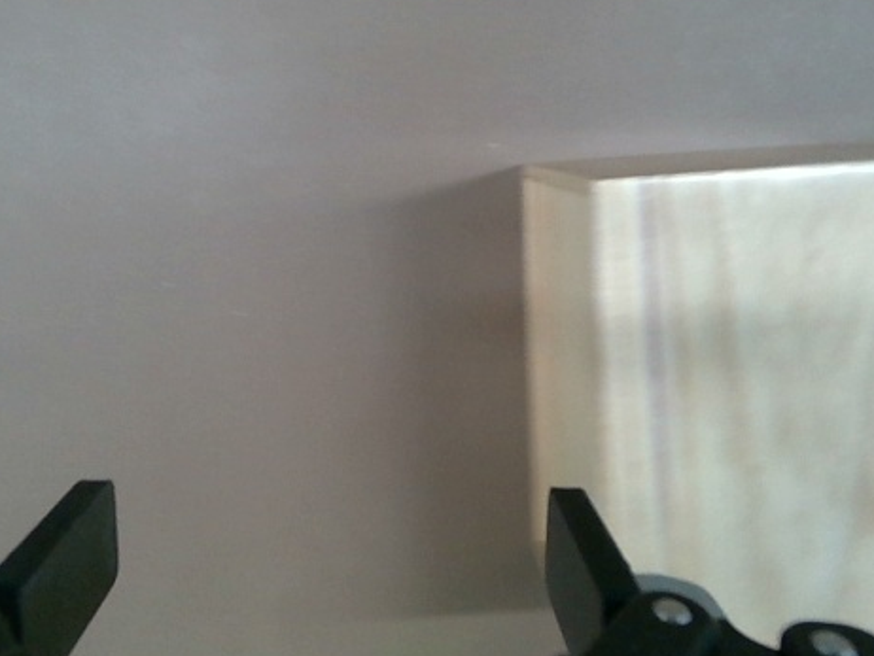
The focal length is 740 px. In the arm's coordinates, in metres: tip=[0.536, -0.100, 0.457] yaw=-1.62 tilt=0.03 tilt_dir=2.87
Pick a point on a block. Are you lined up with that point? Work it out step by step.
Block: pixel (753, 320)
Going straight down, the gripper lands at: (370, 261)
Gap right in the image ≈ 0.222 m
Gap up in the image ≈ -0.010 m
Image right, in the arm's axes = (cos(yaw), sin(yaw)) = (cos(-1.62), sin(-1.62)) = (-0.049, -0.999)
Image up, in the arm's axes = (-sin(yaw), cos(yaw)) = (0.999, -0.049)
Move = gap right × image right + gap up × image up = 0.222 × (-0.049, -0.999) + (-0.010) × (0.999, -0.049) = (-0.021, -0.221) m
Goal = tip + move = (0.536, -0.100) + (-0.021, -0.221) = (0.515, -0.321) m
Distance to move = √((-0.021)² + (-0.221)²) = 0.222 m
Lined up (within 0.02 m)? 0.222 ≥ 0.02, so no
